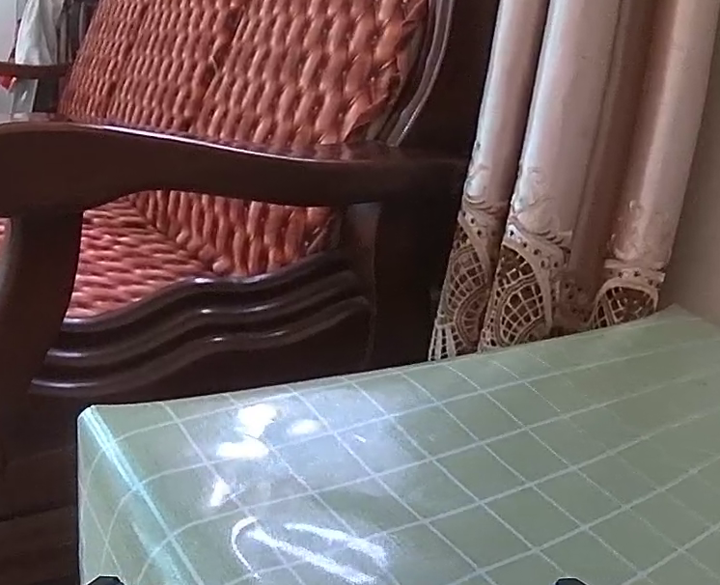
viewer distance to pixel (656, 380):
46 centimeters.
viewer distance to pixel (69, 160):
51 centimeters.
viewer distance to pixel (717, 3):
55 centimeters.
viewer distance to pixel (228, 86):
106 centimeters.
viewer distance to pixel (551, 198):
62 centimeters.
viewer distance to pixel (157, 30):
135 centimeters.
